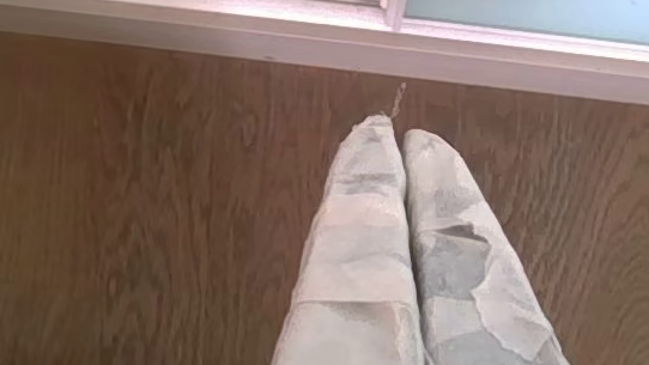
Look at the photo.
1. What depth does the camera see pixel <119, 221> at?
65.5 cm
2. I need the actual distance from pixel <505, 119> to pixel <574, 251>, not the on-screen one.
12.8 cm
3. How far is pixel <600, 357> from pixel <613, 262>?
8.0 cm
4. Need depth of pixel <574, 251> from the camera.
64.9 cm
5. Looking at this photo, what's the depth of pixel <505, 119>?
67.3 cm
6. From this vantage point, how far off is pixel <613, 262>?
64.7 cm
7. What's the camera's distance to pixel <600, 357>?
63.1 cm
